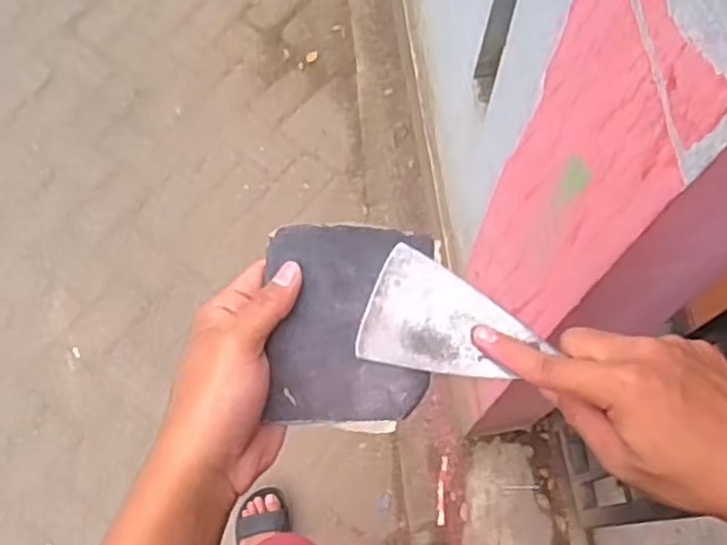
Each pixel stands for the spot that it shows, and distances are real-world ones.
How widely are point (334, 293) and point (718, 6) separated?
29.3 centimetres

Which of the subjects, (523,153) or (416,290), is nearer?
(416,290)

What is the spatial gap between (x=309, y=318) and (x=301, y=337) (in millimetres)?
12

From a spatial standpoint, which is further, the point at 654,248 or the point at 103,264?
the point at 103,264

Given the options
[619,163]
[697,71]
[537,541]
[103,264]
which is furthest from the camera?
[103,264]

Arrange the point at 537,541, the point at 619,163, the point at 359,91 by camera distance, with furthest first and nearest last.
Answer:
1. the point at 359,91
2. the point at 537,541
3. the point at 619,163

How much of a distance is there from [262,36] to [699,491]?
180.6 cm

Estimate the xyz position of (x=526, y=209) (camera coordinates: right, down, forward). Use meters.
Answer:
(0.198, -0.075, 0.897)

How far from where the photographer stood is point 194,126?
186.1 cm

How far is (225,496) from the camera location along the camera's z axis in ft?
1.258

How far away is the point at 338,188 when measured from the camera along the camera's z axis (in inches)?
70.81

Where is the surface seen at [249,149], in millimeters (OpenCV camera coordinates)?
(-288, -307, 1852)

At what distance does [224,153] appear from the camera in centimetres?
184.2

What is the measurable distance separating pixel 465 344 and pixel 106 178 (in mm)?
1529

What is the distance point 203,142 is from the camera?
1847mm

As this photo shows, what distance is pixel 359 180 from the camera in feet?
5.929

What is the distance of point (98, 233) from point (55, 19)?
2.201ft

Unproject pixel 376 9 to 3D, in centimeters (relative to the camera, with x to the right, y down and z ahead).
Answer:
(3.3, -69.1, 196.9)

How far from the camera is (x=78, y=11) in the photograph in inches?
78.62

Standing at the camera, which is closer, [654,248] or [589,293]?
[654,248]

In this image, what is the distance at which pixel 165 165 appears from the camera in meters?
1.807

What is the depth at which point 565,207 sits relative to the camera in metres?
0.761

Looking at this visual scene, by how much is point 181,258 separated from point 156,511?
55.67 inches
